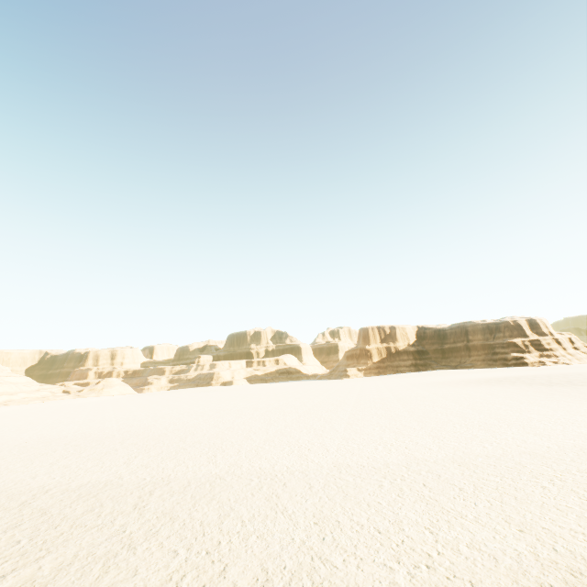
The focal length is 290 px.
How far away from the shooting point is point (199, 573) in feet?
15.5

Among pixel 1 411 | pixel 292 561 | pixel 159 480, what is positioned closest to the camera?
pixel 292 561

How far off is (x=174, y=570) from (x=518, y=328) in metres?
95.6

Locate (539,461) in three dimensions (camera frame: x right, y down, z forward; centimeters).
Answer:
(716, 489, 853)

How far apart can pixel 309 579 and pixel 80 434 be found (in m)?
22.1

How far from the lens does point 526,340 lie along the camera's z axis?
248 ft

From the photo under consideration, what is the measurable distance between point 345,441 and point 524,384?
29.8 m

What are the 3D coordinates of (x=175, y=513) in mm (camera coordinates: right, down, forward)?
(-2787, 5195, 6941)

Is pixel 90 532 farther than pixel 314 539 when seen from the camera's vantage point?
Yes

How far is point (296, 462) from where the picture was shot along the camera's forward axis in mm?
10141

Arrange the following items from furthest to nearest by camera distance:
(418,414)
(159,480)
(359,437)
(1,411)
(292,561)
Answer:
(1,411) → (418,414) → (359,437) → (159,480) → (292,561)

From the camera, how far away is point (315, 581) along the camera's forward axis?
4.34 metres

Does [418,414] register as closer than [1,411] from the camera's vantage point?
Yes

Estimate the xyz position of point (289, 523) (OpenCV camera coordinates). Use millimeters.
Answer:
(-86, 4764, 6086)

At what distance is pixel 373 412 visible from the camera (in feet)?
66.1

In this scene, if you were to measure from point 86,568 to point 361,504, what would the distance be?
5368mm

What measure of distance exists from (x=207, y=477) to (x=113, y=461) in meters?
5.56

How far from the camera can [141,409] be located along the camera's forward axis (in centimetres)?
3588

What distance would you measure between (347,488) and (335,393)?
33.1 meters

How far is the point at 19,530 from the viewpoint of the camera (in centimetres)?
664

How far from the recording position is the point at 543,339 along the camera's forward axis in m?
75.1

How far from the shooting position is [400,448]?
11000 mm

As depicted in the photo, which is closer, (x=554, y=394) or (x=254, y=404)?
(x=554, y=394)
